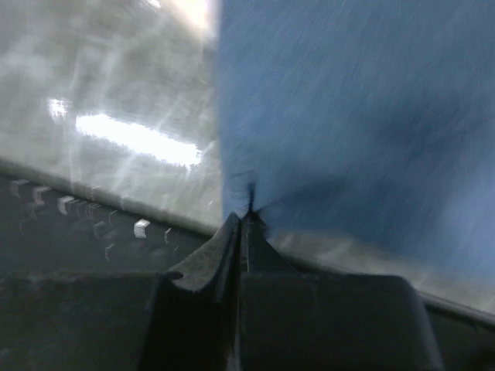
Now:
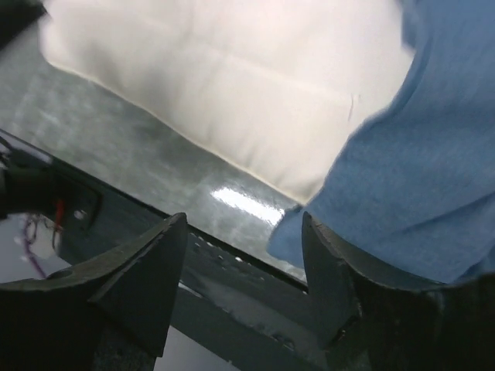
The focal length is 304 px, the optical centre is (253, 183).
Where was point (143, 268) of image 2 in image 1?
on the gripper
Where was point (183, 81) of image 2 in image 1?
out of view
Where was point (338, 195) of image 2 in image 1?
moved
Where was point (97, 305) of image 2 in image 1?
on the gripper
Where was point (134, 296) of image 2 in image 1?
on the gripper
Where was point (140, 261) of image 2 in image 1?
on the gripper
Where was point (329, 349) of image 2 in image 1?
on the gripper
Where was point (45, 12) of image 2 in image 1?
out of view
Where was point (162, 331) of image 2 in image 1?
on the gripper
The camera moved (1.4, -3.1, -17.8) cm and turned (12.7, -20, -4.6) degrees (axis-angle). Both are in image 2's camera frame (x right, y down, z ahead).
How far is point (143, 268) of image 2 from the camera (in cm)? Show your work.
In image 1: it moves with the camera, so can't triangulate
Depth ≈ 9.2 cm
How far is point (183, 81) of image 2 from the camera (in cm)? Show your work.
In image 1: out of view, so can't triangulate
Depth ≈ 27.1 cm
